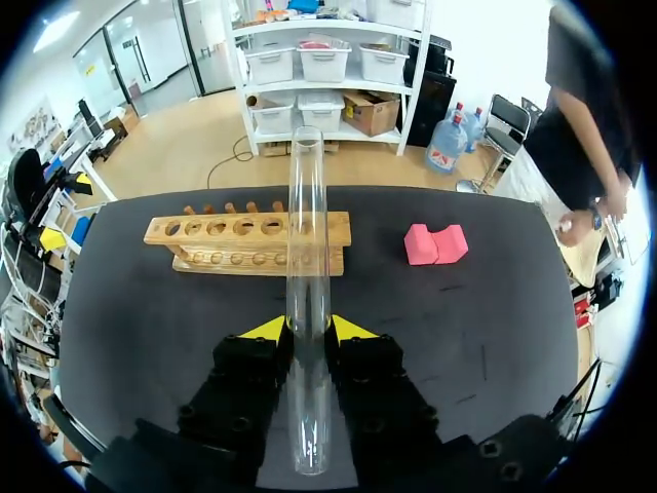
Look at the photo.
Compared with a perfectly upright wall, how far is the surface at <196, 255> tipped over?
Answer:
86 degrees.
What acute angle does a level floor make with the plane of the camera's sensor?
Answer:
29 degrees.
